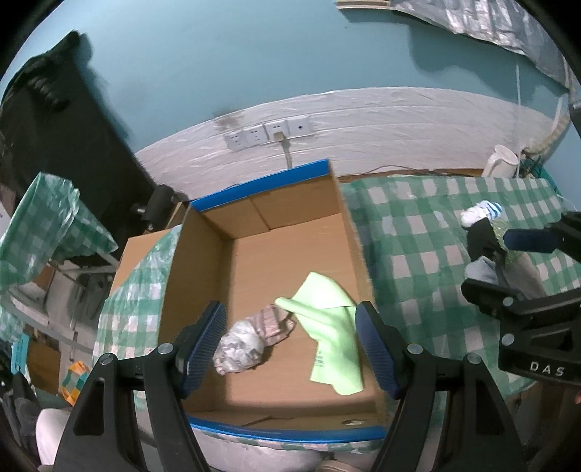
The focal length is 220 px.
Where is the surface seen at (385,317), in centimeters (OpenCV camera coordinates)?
(11.7, 8.8, 24.3)

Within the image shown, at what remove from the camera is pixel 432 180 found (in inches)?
13.18

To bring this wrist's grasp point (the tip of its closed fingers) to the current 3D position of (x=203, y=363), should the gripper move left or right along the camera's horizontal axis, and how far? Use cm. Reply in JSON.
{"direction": "left", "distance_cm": 3.4}

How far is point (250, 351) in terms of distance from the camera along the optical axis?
0.793ft

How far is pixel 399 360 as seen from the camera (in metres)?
0.07

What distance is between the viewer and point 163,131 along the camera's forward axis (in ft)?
2.40

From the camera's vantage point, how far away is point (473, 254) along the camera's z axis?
0.25m

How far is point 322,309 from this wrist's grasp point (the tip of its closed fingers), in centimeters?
15.1

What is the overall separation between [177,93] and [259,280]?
74.9 cm

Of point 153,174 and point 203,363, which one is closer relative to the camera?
point 203,363

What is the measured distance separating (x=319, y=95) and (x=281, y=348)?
723 millimetres

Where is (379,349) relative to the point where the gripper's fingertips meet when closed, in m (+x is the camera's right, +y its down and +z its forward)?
(0.037, 0.007, -0.053)

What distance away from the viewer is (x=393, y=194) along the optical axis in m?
0.34

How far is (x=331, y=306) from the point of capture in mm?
264

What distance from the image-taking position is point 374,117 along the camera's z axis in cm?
65.0

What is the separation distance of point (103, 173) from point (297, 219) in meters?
0.90

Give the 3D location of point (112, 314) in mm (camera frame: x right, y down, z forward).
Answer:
(-386, 151, 355)

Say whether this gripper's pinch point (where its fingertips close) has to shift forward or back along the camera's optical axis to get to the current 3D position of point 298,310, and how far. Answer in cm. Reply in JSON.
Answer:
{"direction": "forward", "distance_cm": 14.2}

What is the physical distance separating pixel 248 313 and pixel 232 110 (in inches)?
27.52

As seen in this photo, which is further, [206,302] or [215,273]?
[215,273]

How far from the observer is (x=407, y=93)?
21.36 inches

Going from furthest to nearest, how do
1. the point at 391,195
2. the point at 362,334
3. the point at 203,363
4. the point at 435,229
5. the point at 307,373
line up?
the point at 391,195 → the point at 435,229 → the point at 307,373 → the point at 362,334 → the point at 203,363

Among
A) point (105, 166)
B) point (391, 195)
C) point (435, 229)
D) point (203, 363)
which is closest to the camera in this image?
point (203, 363)

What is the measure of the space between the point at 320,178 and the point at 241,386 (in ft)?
0.99

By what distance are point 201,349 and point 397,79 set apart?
0.82 m

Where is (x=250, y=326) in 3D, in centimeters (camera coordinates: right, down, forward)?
(-4.8, 10.0, 25.7)

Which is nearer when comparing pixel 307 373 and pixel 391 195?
pixel 307 373
